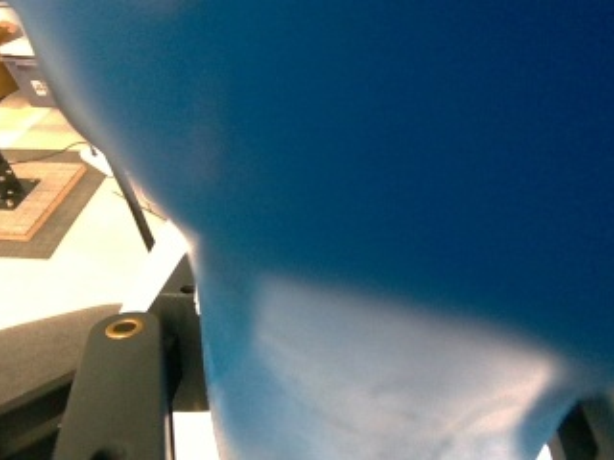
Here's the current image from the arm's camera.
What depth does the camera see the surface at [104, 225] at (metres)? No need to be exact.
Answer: 1.45
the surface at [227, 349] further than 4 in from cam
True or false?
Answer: false
